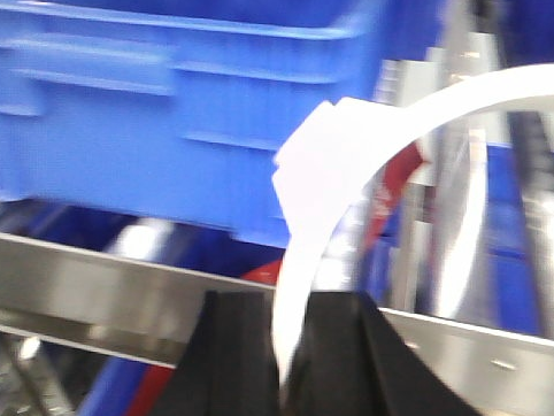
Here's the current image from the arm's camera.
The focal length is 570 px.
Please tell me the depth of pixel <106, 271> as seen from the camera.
15.2 in

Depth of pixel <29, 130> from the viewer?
16.5 in

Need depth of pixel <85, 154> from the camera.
16.5 in

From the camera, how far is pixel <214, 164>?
15.4 in

